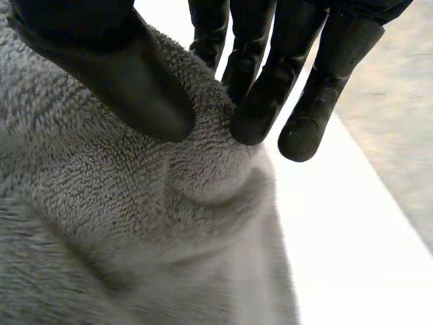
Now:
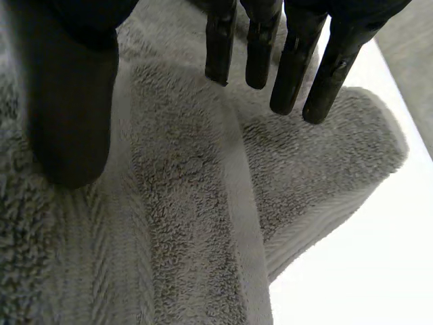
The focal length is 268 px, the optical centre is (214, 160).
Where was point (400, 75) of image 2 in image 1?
[419, 227]
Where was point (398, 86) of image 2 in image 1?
[419, 240]
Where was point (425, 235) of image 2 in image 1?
out of view
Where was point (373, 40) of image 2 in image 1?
[379, 185]
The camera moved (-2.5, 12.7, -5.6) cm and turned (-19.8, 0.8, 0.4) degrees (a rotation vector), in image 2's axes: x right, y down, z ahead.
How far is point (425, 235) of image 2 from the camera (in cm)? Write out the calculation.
In image 1: out of view, so can't triangulate
Estimated depth ≈ 37.2 cm
